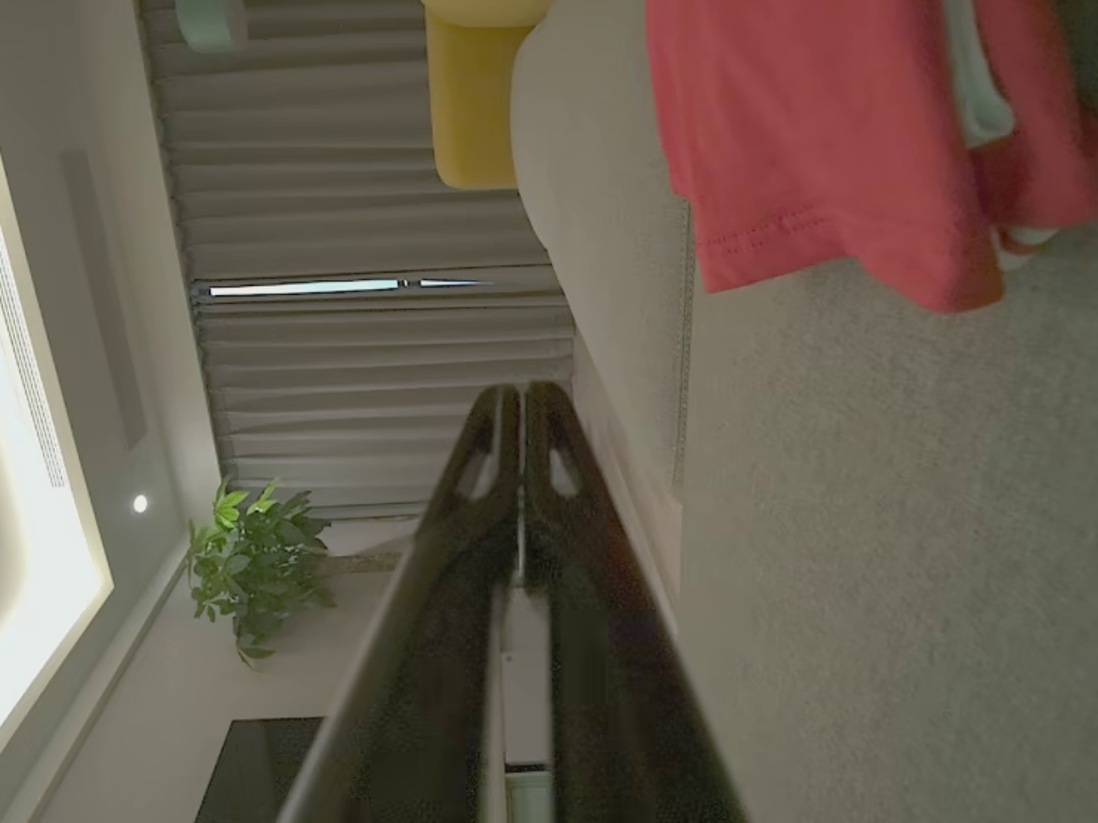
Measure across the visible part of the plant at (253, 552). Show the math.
Real size ≈ 75.8 cm
Edge pixels: (248, 494), (264, 655)
Apparent size = √((264 - 248)² + (655 - 494)²) = 162 px
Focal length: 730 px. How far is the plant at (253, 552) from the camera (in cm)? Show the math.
Distance = focal length · real size / apparent size = 730 · 75.8 / 162 = 341.6 cm
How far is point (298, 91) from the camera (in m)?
3.516
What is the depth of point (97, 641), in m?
3.332
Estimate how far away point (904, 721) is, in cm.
19.6
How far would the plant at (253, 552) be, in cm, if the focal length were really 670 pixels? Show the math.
Distance = focal length · real size / apparent size = 670 · 75.8 / 162 = 313.5 cm
